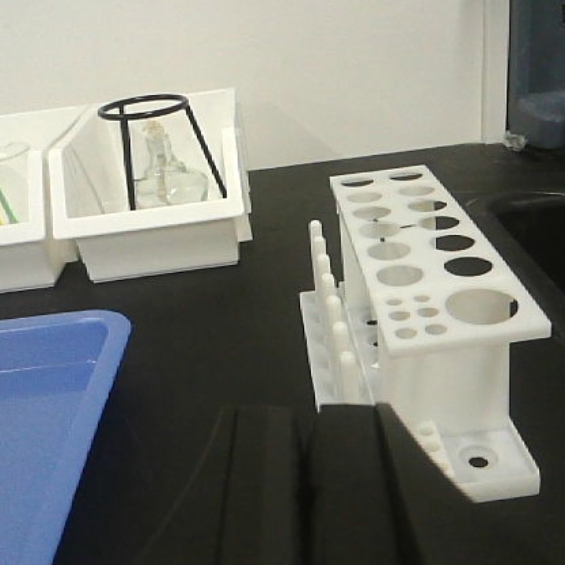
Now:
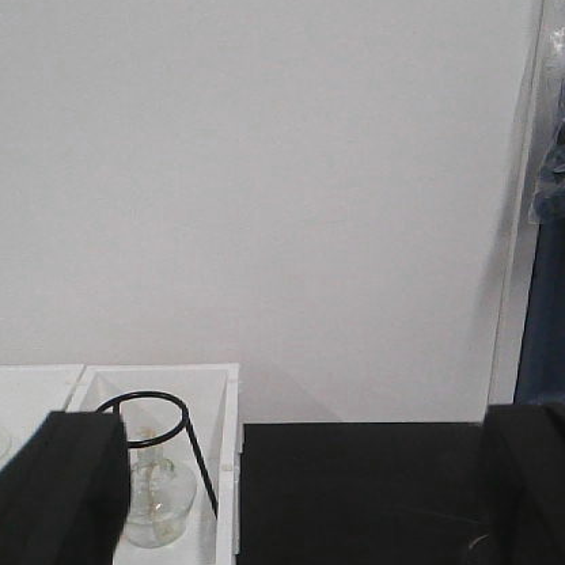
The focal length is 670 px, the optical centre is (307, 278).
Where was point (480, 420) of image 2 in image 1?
[475, 140]
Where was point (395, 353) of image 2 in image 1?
[386, 77]
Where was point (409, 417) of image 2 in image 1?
[407, 146]
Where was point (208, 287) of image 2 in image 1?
[196, 24]
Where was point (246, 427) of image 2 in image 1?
[250, 172]
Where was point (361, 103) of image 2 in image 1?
out of view
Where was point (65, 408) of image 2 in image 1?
[75, 126]
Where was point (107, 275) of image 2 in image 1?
[98, 21]
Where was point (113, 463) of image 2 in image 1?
on the gripper
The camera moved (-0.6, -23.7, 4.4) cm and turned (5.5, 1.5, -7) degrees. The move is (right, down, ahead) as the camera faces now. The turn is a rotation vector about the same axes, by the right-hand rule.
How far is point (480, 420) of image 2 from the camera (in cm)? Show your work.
In image 1: (475, 140)
Lens distortion: small
Without the rotation = (475, 140) rotated by (-5.5, -1.5, 7) degrees = (466, 226)
Shift in y = 226 − 420 = -194 px
Pixels from centre = 226 − 278 = -52 px
Depth = (focal length × move down − pixels from centre × move ahead) ÷ shift = (670 × (-23.7) − (-52) × 4.4) ÷ (-194) = (-15879 − (-228.8)) ÷ (-194) = -15650.2 ÷ (-194) = 80.7 cm
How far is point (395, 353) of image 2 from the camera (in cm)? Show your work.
In image 1: (386, 77)
Lens distortion: small
Without the rotation = (386, 77) rotated by (-5.5, -1.5, 7) degrees = (386, 155)
Shift in y = 155 − 353 = -198 px
Pixels from centre = 155 − 278 = -123 px
Depth = (focal length × move down − pixels from centre × move ahead) ÷ shift = (670 × (-23.7) − (-123) × 4.4) ÷ (-198) = (-15879 − (-541.2)) ÷ (-198) = -15337.8 ÷ (-198) = 77.5 cm
